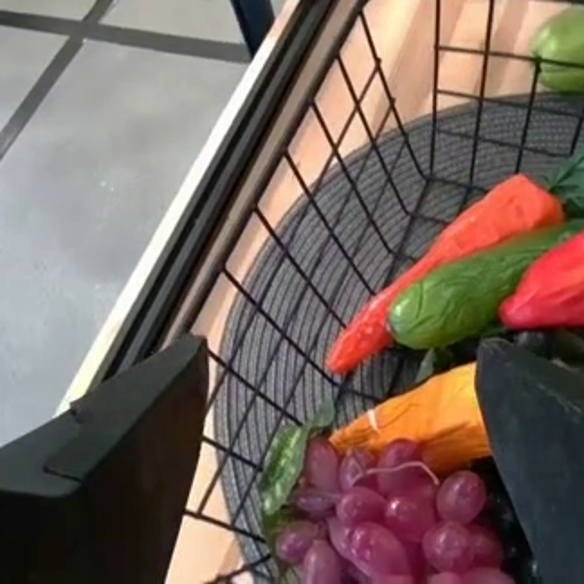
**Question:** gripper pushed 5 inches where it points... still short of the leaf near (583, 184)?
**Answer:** Yes

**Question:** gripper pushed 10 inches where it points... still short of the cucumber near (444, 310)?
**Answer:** No

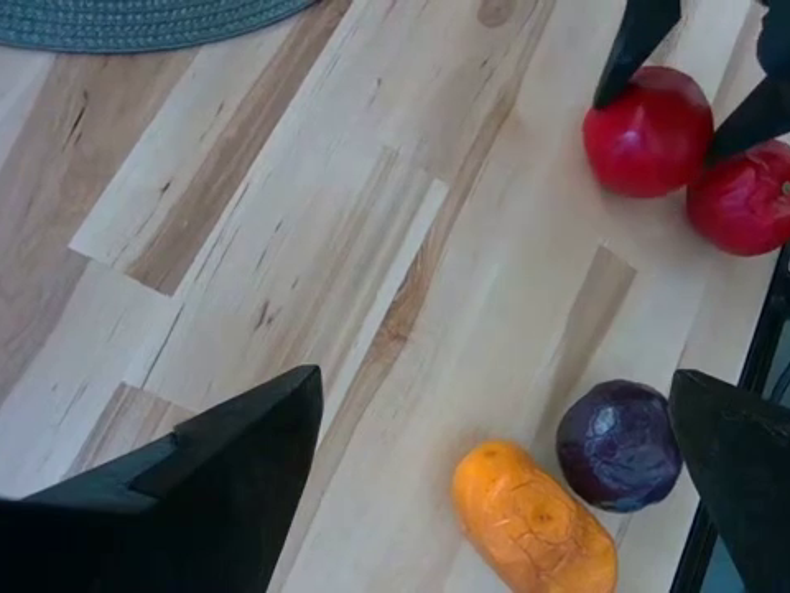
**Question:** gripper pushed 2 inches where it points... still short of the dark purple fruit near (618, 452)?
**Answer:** Yes

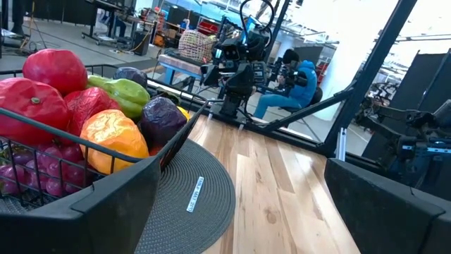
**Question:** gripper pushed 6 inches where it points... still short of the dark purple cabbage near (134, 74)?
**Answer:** Yes

